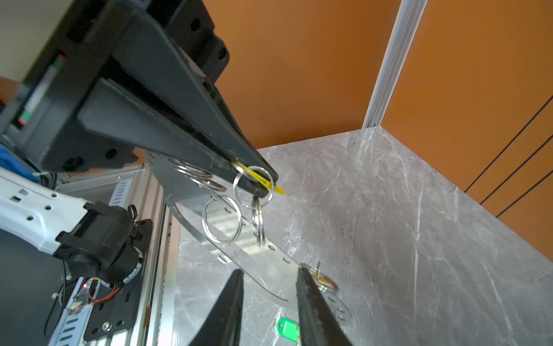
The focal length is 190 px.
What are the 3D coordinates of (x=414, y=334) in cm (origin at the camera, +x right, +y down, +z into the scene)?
(22.5, 24.2, 30.0)

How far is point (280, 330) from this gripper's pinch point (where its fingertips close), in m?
0.285

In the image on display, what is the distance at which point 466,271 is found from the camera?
1.189 ft

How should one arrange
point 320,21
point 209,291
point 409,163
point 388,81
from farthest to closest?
point 388,81 > point 409,163 > point 320,21 > point 209,291

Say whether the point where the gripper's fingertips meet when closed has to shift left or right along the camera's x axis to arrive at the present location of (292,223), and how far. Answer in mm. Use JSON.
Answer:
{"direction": "right", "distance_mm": 53}

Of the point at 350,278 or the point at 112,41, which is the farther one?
the point at 350,278

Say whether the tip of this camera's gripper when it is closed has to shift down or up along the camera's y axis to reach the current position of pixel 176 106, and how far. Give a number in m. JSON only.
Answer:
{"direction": "up", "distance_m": 0.073}

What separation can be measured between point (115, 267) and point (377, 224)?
0.516 metres

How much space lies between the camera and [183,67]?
7.7cm

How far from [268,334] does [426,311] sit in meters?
0.262

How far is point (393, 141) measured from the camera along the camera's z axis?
0.654 meters

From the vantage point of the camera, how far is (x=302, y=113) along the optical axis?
645mm

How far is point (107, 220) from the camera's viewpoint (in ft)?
0.993

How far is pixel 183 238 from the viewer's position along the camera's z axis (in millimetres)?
422

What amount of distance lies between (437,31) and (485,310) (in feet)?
1.868

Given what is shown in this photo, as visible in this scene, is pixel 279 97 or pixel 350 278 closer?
pixel 350 278

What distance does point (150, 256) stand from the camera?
15.44 inches

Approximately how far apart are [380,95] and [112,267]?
821 mm

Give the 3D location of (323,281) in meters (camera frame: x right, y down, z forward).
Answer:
(0.034, 0.068, 0.122)

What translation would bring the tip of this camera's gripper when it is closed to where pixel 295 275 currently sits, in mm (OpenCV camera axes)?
(16, 8, 18)

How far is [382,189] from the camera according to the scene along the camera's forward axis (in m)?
0.506

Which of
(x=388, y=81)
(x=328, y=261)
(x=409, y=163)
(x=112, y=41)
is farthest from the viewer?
(x=388, y=81)

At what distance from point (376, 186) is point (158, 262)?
542mm

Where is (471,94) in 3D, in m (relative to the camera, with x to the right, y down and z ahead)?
(0.465, -0.156, 0.446)

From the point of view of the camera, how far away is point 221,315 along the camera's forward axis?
0.066 meters

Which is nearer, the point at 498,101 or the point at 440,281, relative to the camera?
the point at 440,281

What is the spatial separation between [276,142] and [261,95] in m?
0.169
